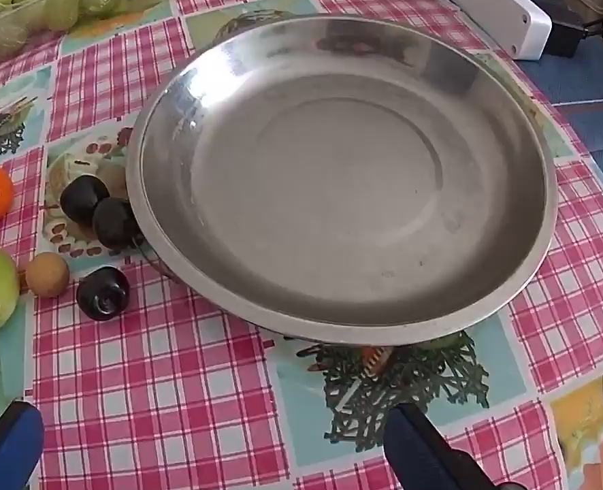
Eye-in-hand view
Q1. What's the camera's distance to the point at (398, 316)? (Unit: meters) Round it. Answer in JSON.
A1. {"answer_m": 0.18}

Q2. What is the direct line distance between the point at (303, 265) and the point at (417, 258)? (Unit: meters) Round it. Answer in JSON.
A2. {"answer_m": 0.06}

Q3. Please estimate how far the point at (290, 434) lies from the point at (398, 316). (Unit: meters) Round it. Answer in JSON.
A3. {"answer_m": 0.07}

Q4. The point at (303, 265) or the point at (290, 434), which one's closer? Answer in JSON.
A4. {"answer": "point at (290, 434)"}

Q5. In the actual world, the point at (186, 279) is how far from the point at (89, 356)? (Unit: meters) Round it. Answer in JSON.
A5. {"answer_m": 0.07}

